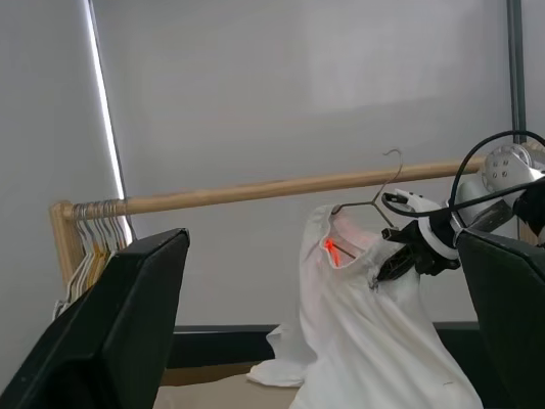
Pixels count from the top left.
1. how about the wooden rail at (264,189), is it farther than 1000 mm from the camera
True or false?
False.
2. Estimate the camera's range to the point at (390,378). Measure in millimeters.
That's 506 mm.
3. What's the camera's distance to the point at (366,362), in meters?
The point at (366,362) sits about 0.535 m away.
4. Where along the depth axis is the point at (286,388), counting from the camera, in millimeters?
That's 623 mm.
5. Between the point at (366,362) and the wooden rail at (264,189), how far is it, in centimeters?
Roughly 30.2 cm.
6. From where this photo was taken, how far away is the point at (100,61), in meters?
1.139 m.
